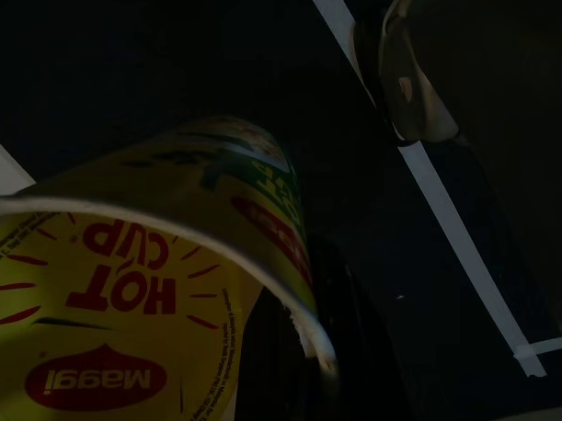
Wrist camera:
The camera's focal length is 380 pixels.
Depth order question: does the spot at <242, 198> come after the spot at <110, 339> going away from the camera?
no
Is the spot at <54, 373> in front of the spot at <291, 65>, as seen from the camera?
yes
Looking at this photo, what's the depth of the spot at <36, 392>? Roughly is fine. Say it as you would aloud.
ten centimetres
